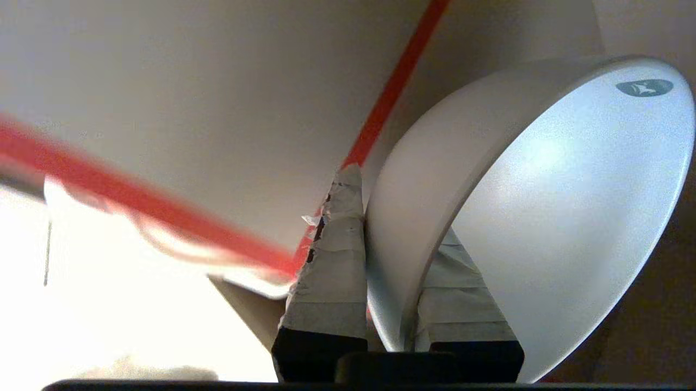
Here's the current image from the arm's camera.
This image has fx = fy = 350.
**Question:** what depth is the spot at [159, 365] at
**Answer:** About 61.5 centimeters.

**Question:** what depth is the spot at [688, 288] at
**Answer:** About 48.4 centimeters.

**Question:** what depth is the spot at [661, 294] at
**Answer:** About 49.7 centimeters.

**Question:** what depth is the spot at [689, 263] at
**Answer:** About 49.5 centimeters.

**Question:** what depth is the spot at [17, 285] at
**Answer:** About 47.2 centimeters.

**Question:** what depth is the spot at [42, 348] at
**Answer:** About 50.4 centimeters.

